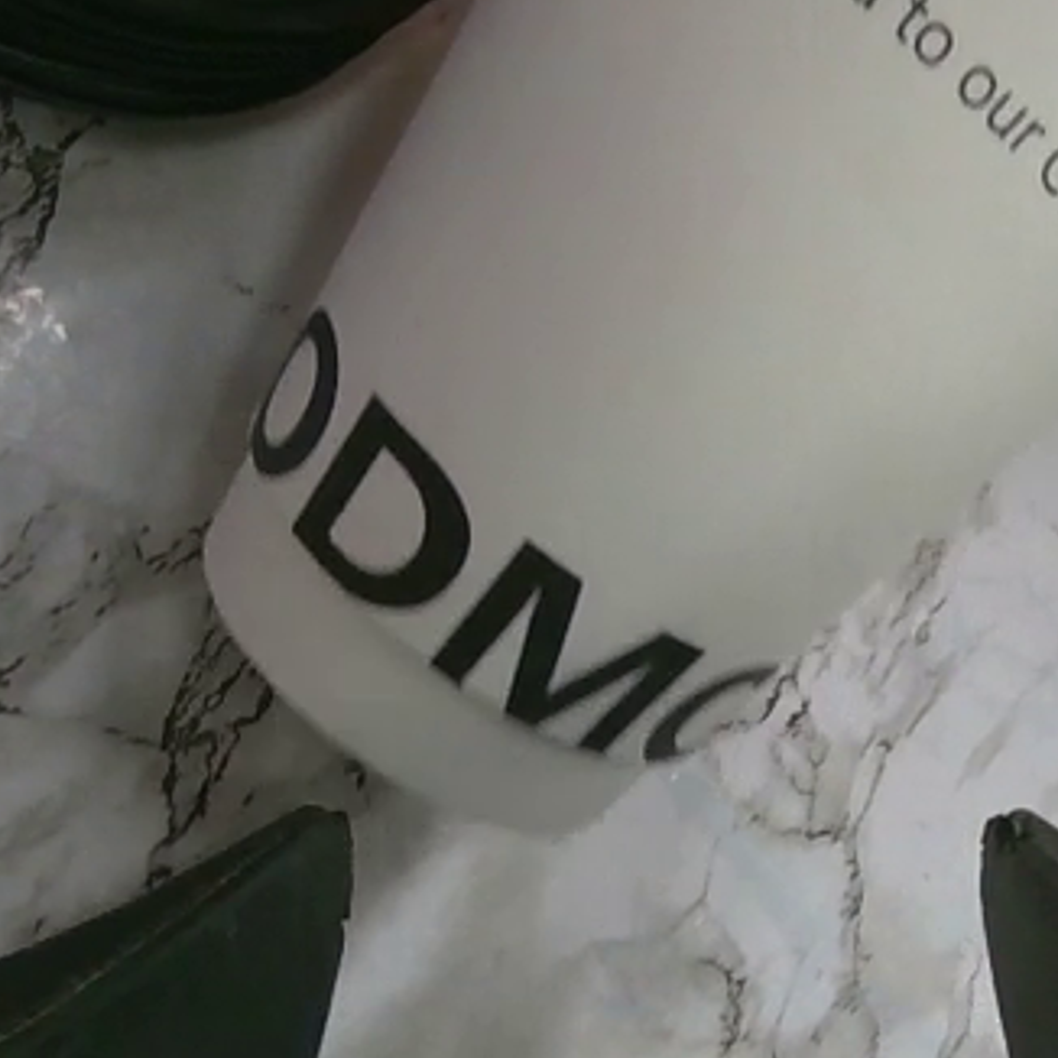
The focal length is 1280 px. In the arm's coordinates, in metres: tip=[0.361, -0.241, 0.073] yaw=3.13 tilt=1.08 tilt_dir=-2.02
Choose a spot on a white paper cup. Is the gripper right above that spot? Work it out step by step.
White paper cup: at (777, 199)
Going straight down, the gripper lands at: (452, 823)
Offset right in the image ≈ -0.019 m (as if seen from straight overhead; perspective puts the point's pixel right of the landing spot)
Offset up in the image ≈ 0.057 m
Image right, in the arm's axes = (cos(yaw), sin(yaw)) = (cos(3.13), sin(3.13)) = (-1.000, 0.012)
Image up, in the arm's axes = (-sin(yaw), cos(yaw)) = (-0.012, -1.000)
Move = offset right · image right + offset up · image up = -0.019 · (-1.000, 0.012) + 0.057 · (-0.012, -1.000) = (0.018, -0.057) m
Goal = tip + move = (0.361, -0.241) + (0.018, -0.057) = (0.379, -0.298) m
Length of the move = √(0.018² + (-0.057)²) = 0.060 m
Lined up (within 0.02 m)? 0.060 ≥ 0.02, so no
